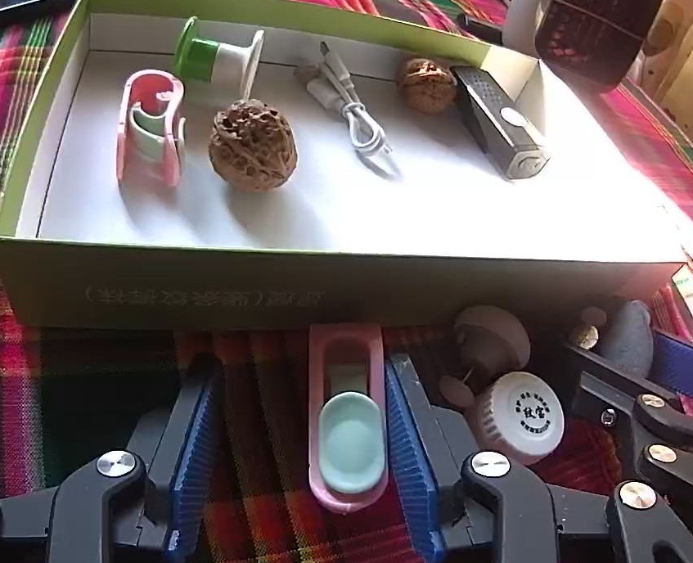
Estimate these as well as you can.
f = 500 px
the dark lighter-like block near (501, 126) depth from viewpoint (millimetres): 216
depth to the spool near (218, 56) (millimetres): 174
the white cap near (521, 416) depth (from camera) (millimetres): 130
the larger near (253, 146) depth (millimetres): 151
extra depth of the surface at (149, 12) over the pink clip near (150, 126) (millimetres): 27
